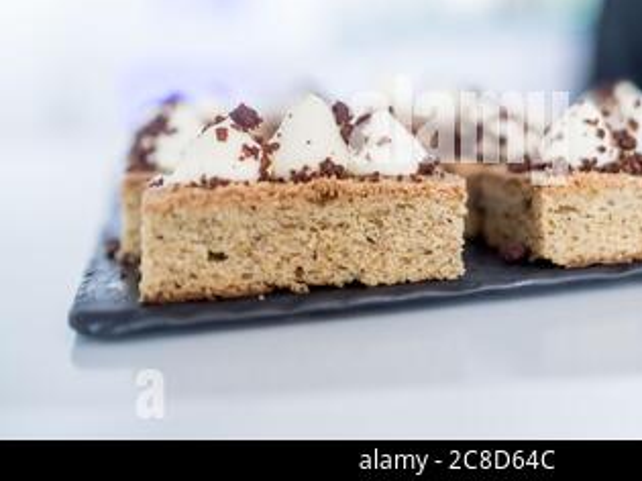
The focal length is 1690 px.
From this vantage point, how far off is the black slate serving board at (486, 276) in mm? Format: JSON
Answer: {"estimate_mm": 511}
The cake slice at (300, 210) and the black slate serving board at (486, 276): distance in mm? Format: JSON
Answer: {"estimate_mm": 60}
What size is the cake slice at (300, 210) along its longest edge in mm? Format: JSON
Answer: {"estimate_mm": 94}
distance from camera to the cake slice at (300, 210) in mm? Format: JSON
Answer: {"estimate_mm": 496}
